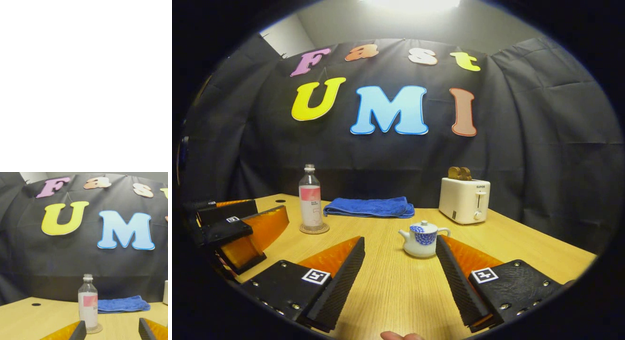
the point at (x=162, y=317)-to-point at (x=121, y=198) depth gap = 0.447 m.
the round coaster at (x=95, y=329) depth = 0.316 m.
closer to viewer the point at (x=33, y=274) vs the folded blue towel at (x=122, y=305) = The folded blue towel at (x=122, y=305).
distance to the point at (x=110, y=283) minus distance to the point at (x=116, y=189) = -0.154 m.
